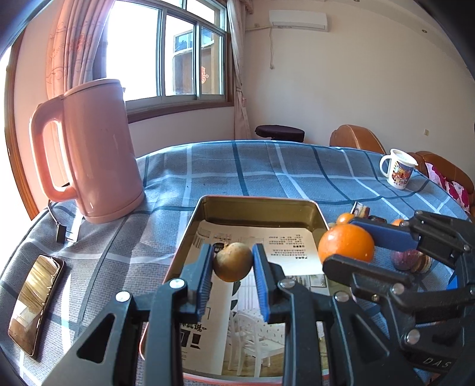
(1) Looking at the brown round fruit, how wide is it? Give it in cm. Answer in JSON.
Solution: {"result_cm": 2.7}
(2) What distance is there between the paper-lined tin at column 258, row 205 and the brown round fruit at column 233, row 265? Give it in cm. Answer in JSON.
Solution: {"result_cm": 13.8}
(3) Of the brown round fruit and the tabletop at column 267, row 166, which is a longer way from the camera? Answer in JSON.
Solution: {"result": "tabletop"}
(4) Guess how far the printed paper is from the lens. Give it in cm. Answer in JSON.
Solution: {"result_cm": 21.1}
